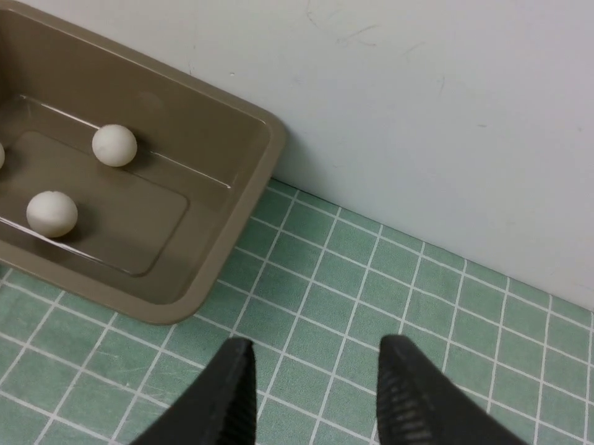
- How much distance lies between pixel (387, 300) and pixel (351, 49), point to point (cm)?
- 24.2 centimetres
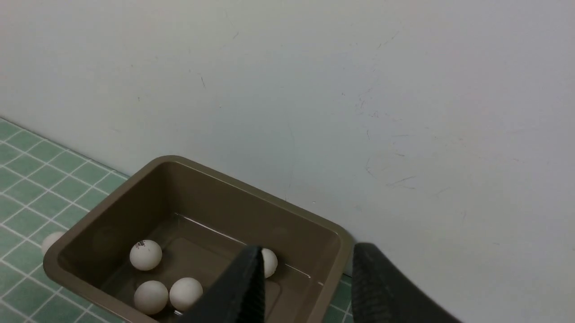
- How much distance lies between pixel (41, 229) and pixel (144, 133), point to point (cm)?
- 19.2 centimetres
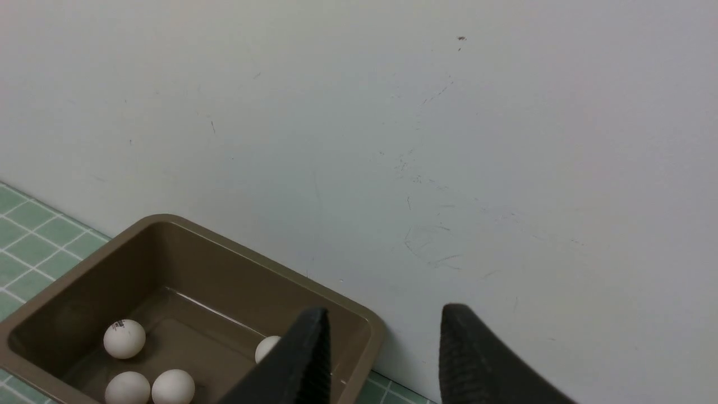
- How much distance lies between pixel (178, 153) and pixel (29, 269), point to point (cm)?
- 22.9 centimetres
